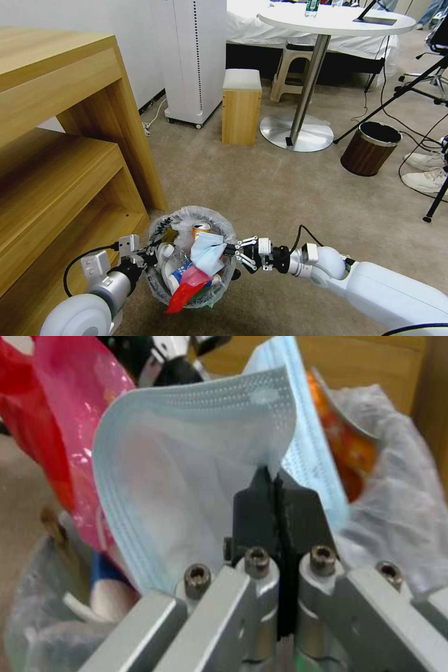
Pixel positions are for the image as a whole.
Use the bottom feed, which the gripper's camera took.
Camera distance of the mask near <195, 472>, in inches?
Approximately 6.1 inches.
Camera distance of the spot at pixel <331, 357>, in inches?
Approximately 18.7 inches.
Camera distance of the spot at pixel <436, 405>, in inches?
Approximately 21.4 inches.
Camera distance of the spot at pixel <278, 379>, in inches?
Approximately 5.1 inches.
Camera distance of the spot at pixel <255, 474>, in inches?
Approximately 5.6 inches.
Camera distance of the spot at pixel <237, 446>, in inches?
Approximately 5.7 inches.
